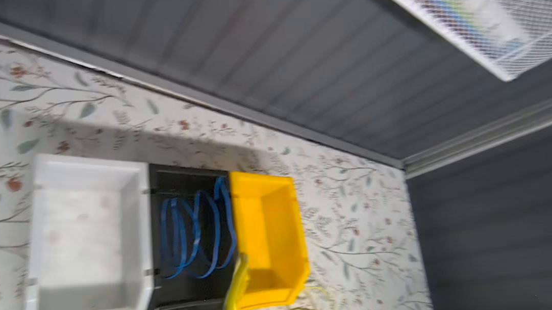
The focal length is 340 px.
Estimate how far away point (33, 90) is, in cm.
45.7
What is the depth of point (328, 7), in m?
0.474
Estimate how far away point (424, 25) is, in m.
0.505
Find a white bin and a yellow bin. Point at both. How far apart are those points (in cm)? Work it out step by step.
White bin: pixel (91, 262), depth ≈ 42.5 cm
Yellow bin: pixel (268, 226), depth ≈ 58.1 cm
Gap across the image ≈ 23.7 cm
Depth gap = 58.1 - 42.5 = 15.6 cm
Total distance = √(gap across the image² + depth gap²) = √(23.7² + 15.6²) = 28.4 cm
